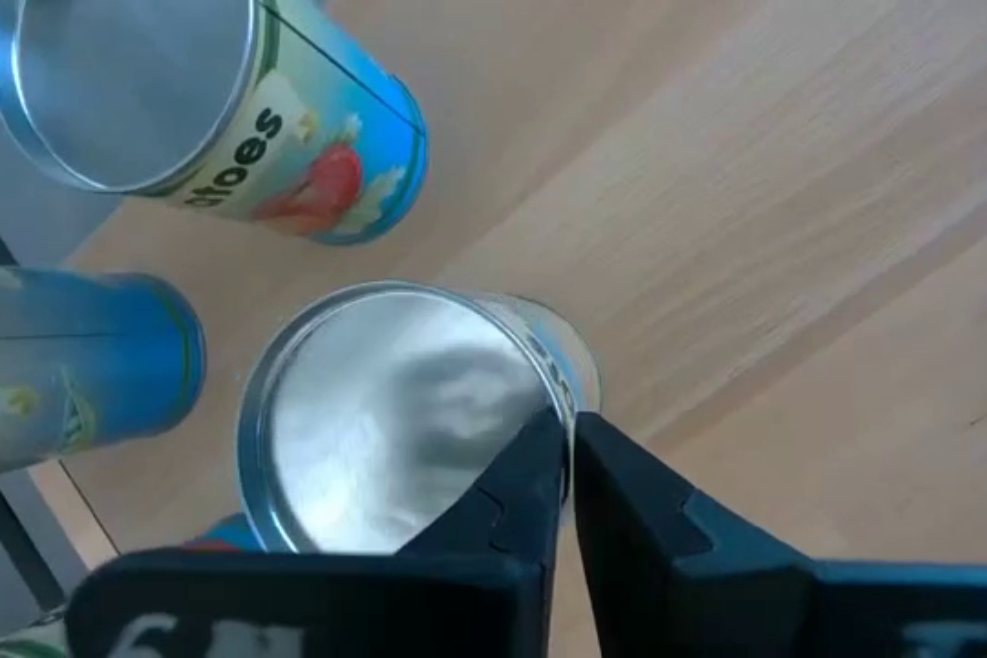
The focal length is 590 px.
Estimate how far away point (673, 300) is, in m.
0.194
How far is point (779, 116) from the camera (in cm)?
18.4
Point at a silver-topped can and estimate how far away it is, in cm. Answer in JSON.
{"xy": [207, 106], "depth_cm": 12.2}
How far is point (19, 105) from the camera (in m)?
0.129
